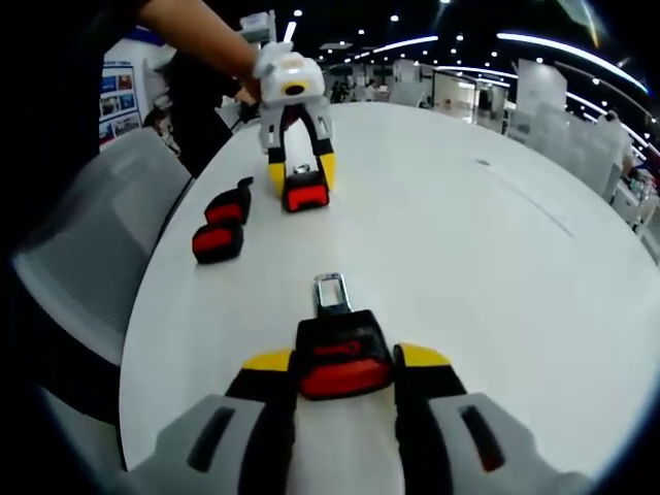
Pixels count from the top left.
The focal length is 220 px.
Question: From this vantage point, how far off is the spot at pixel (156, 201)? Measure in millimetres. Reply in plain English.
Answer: The spot at pixel (156, 201) is at a depth of 282 mm.

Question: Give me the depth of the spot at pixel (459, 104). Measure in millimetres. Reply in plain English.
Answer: The depth of the spot at pixel (459, 104) is 4024 mm.

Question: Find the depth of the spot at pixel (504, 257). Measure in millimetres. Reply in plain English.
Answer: Looking through the camera, the spot at pixel (504, 257) is about 168 mm away.

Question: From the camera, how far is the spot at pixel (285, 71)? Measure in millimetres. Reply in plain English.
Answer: The distance between the lens and the spot at pixel (285, 71) is 168 mm.

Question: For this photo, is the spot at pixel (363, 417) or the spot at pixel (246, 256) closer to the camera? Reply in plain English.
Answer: Of the two, the spot at pixel (363, 417) and the spot at pixel (246, 256), the one nearest the camera is the spot at pixel (363, 417).

